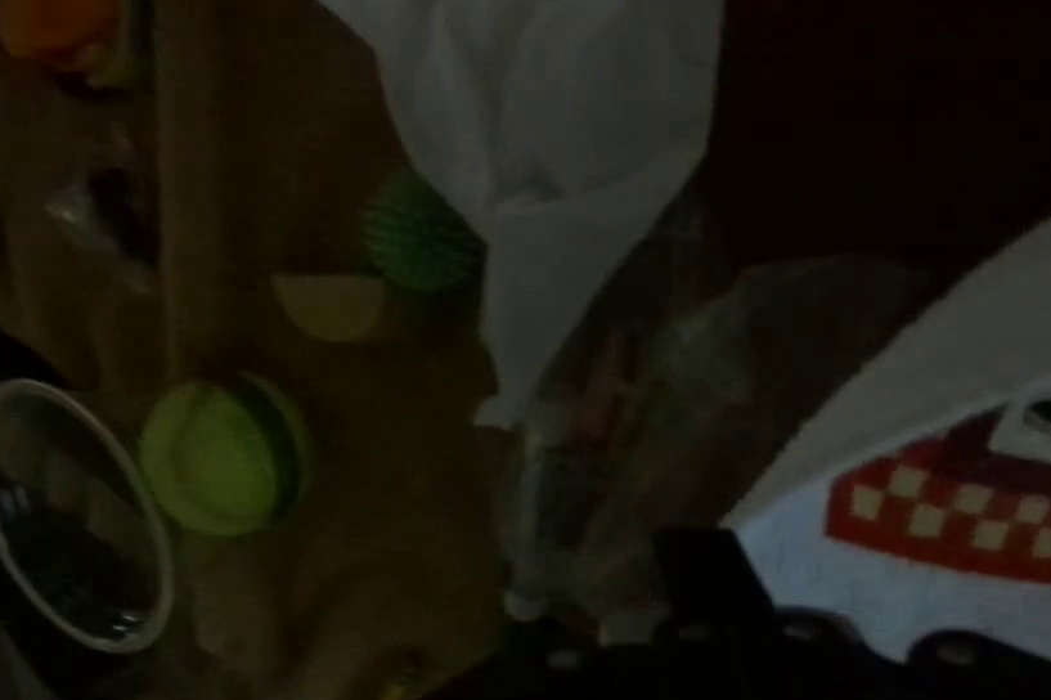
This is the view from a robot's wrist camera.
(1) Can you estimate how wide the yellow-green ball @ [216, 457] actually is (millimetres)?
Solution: Roughly 61 mm.
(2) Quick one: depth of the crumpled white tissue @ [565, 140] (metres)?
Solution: 0.251 m.
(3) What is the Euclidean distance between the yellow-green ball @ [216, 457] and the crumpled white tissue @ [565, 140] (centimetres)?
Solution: My estimate is 17.4 cm.
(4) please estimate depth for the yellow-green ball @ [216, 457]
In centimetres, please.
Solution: Depth: 34.1 cm.
